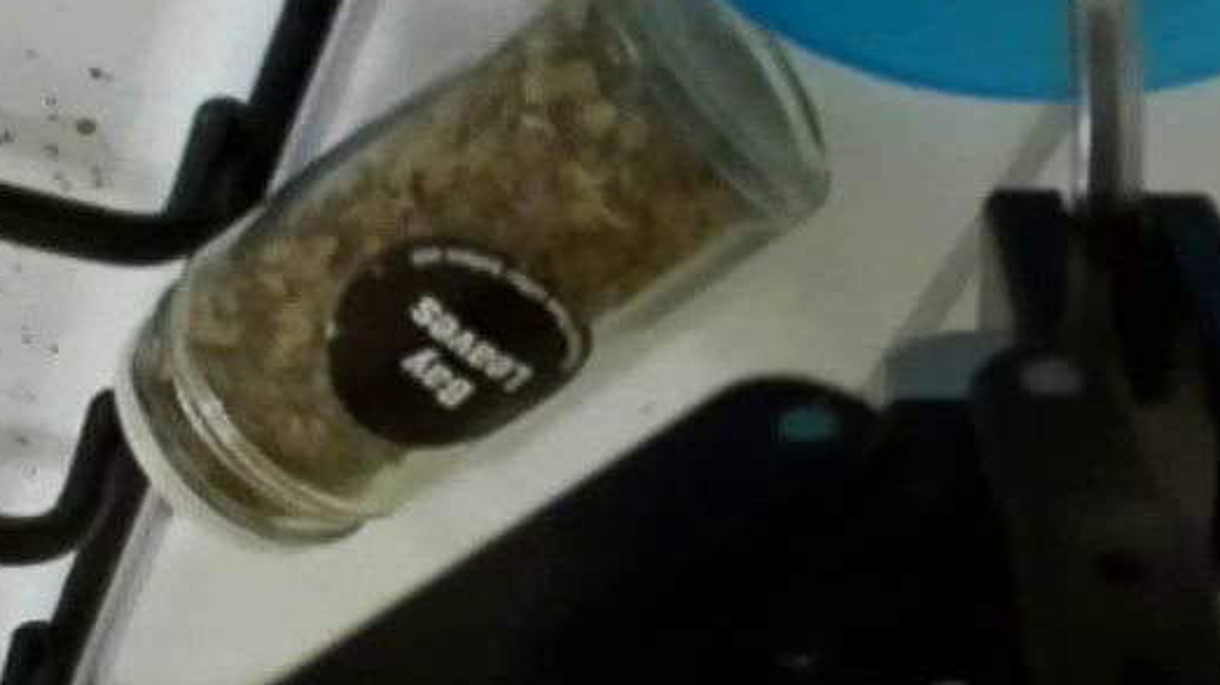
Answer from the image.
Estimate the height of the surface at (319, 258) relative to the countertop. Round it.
4 cm
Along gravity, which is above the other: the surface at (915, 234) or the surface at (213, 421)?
the surface at (213, 421)
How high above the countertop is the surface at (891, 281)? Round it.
0 cm
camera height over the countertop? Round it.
20 cm
